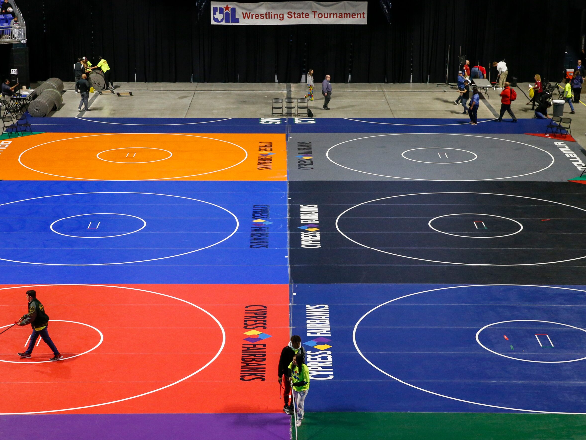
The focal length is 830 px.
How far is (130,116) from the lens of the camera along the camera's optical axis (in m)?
43.5

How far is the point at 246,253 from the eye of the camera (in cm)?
2560

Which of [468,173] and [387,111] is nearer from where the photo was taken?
[468,173]

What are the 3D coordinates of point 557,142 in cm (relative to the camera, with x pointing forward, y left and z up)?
(3859, -1232, 362)

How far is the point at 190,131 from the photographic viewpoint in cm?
4068

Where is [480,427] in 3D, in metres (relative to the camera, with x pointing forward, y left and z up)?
(16.67, -3.77, -4.18)

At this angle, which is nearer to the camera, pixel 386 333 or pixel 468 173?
pixel 386 333

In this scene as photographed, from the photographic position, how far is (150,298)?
22345 mm

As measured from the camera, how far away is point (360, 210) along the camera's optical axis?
29315 mm

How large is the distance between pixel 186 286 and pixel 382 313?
554cm

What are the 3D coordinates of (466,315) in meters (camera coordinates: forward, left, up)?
(21.43, -4.47, -2.47)

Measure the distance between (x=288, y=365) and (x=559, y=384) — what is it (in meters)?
6.32

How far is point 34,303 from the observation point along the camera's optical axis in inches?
723

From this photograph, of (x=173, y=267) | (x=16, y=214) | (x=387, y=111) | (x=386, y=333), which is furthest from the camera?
(x=387, y=111)

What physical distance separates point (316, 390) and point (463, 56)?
36637 mm

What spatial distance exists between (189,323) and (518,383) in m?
8.14

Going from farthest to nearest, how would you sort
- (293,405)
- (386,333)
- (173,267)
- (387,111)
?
(387,111)
(173,267)
(386,333)
(293,405)

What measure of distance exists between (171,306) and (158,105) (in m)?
26.0

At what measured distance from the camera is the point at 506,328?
20.7 m

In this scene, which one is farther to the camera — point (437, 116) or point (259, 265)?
point (437, 116)

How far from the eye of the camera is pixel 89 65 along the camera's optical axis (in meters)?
46.7

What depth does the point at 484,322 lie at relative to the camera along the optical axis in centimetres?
2102

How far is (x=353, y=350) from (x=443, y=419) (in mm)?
3358
